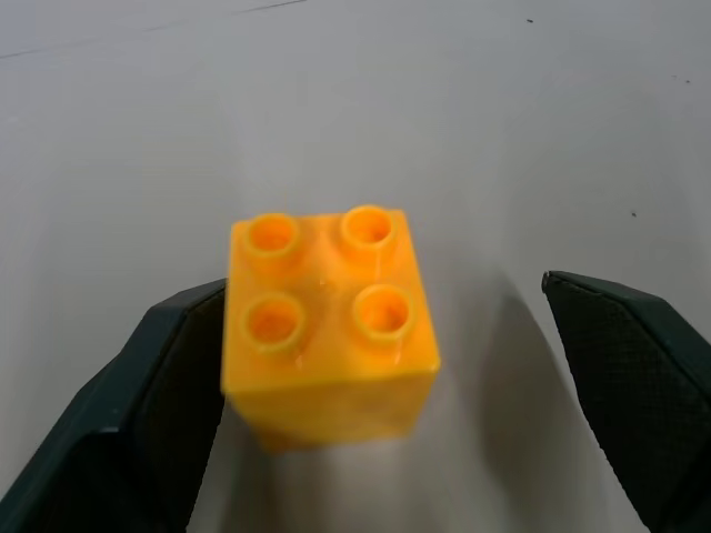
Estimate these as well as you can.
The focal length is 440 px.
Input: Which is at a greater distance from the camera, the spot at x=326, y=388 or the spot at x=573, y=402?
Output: the spot at x=573, y=402
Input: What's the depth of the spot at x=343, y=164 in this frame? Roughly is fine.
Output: 0.14 metres
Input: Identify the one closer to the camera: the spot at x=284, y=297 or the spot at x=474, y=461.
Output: the spot at x=284, y=297
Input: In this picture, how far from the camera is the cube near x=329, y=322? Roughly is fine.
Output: 0.07 metres
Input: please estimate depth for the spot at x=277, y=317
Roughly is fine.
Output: 0.07 metres
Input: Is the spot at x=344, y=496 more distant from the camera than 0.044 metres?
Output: yes
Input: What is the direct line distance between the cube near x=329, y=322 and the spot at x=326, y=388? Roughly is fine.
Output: 0.01 metres
